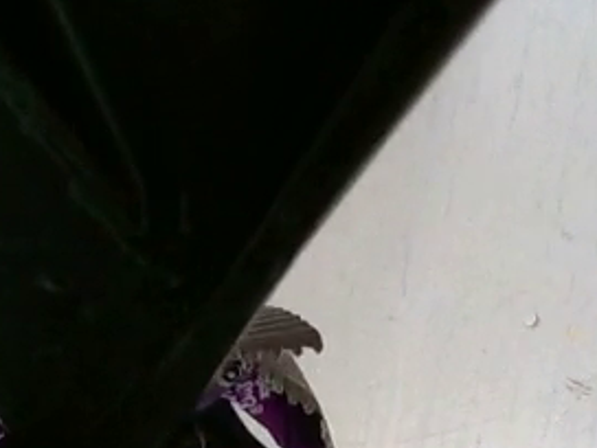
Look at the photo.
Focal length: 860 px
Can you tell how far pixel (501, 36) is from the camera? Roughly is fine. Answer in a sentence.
Pixel (501, 36) has a depth from the camera of 0.24 m.
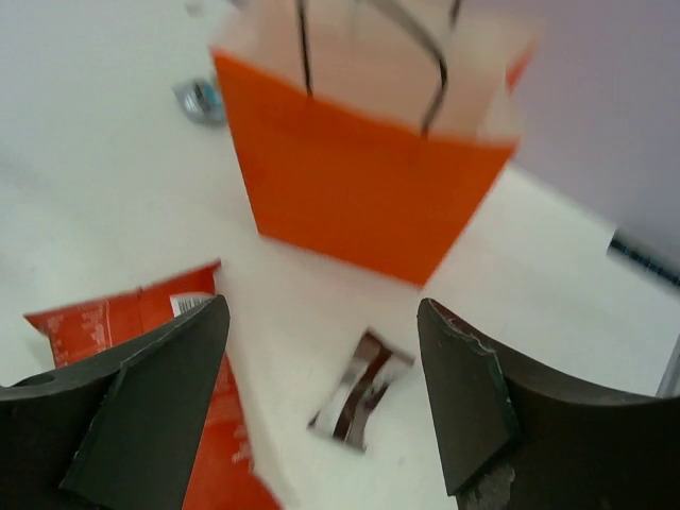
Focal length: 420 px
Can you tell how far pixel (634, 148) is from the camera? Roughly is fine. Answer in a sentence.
Pixel (634, 148) has a depth from the camera of 0.46 m.
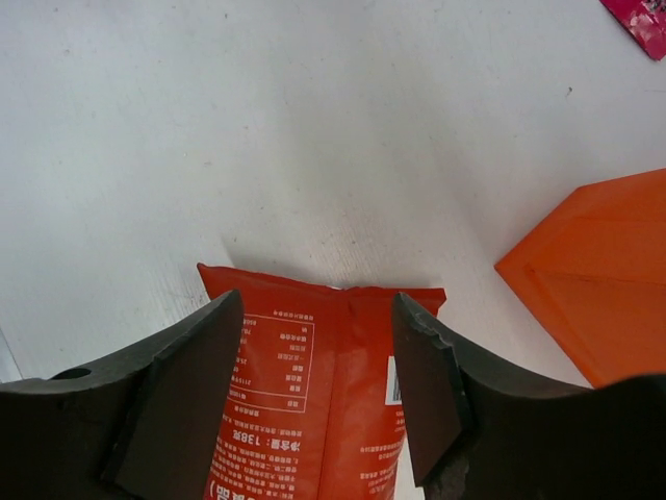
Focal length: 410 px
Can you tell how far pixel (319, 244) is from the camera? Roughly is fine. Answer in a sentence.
Pixel (319, 244) has a depth from the camera of 0.35 m.
